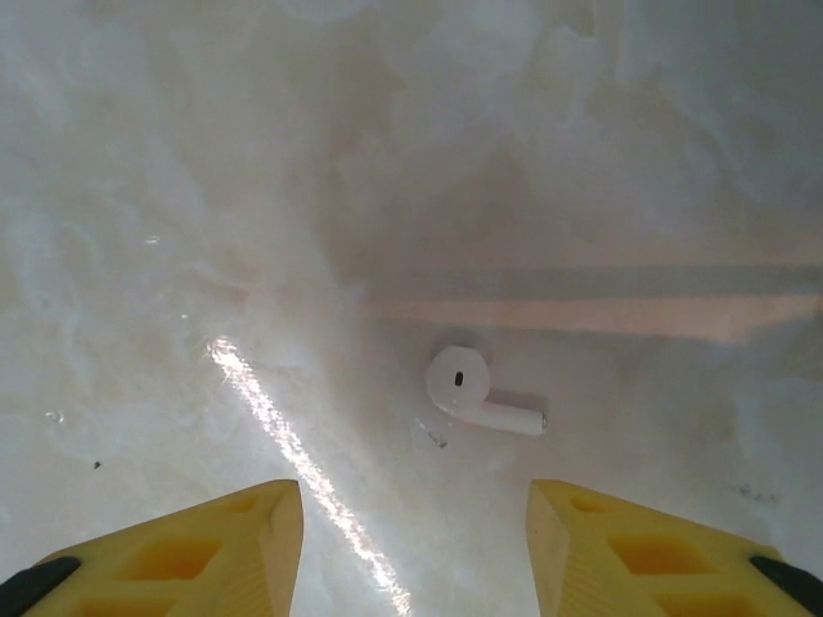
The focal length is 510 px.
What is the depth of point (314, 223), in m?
0.128
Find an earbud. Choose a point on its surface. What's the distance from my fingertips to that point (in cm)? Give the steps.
Where the fingertips would meet: at (415, 505), depth ≈ 9.3 cm
Earbud: at (458, 382), depth ≈ 13.2 cm
Forward = object depth - fingertip depth = 13.2 - 9.3 = 3.9 cm
Right of the fingertips ≈ 1.1 cm
Down from the fingertips ≈ -1.8 cm
Distance = √(forward² + right² + down²) = √(3.9² + 1.1² + (-1.8)²) = 4.4 cm
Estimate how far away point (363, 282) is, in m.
0.129
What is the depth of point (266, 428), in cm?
13.7
